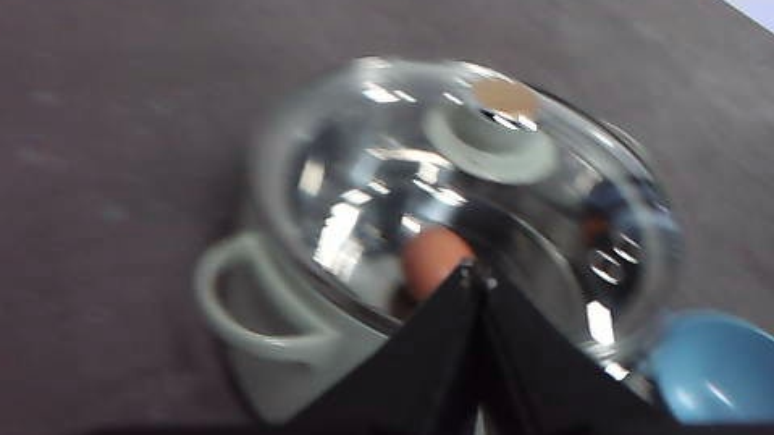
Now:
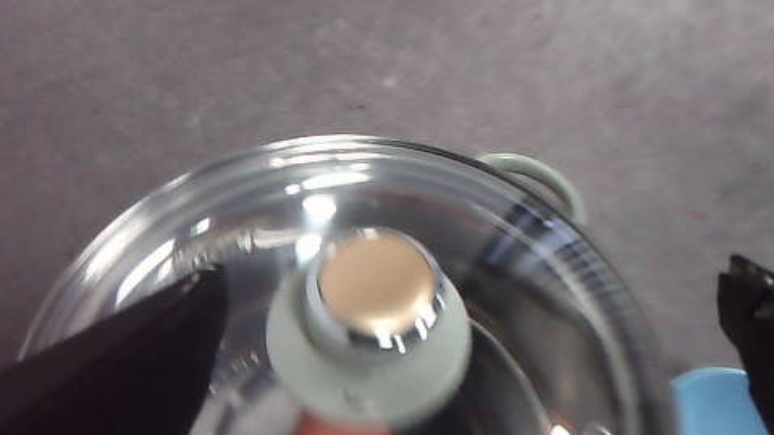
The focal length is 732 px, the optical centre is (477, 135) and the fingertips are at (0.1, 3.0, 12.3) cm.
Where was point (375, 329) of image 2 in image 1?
[497, 114]
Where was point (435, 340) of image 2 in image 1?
[529, 149]
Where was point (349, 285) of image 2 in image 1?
[490, 95]
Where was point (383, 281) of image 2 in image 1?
[507, 100]
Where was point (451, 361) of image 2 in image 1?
[532, 164]
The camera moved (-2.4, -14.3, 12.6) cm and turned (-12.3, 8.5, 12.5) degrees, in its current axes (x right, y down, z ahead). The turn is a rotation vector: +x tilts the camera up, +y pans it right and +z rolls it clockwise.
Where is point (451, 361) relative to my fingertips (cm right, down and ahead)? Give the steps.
Same point in image 1: (532, 164)
Lens distortion: small
With the camera's turn undone = (532, 164) rotated by (12.3, -8.5, -12.5) degrees = (411, 6)
Parallax in y = 6 - 361 = -355 px
Pixels from centre = 6 - 135 = -129 px
Depth = (focal length * move down - pixels from centre * move ahead) / parallax = (732 * (-14.3) - (-129) * 12.6) / (-355) = (-10467.6 - (-1625.4)) / (-355) = -8842.2 / (-355) = 24.9 cm
Right of the camera = (x - centre x) * depth / focal length = (451 - 477) * 24.9 / 732 = -0.9 cm
Down from the camera = (y - centre y) * depth / focal length = (361 - 135) * 24.9 / 732 = 7.7 cm
Offset = (right, down, depth) - fingertips = (-0.9, 7.7, 24.9) - (0.1, 3.0, 12.3) = (-1.0, 4.7, 12.6) cm
Would closing now pinch that exact spot? no
